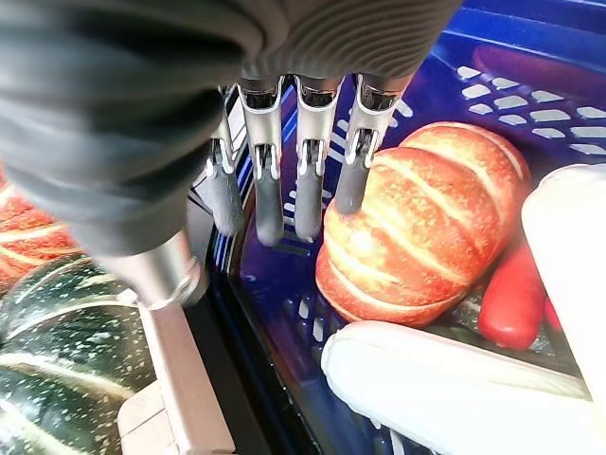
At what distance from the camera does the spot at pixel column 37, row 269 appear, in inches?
Around 10in.
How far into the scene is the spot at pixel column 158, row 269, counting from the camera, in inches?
The spot at pixel column 158, row 269 sits about 3in away.
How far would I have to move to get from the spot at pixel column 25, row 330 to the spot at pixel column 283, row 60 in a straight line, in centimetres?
Around 28cm, point to point.
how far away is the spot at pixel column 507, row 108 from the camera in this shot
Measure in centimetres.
Close to 24cm.
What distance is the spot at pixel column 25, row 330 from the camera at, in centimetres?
The spot at pixel column 25, row 330 sits about 23cm away.
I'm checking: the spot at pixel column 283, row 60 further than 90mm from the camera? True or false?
false
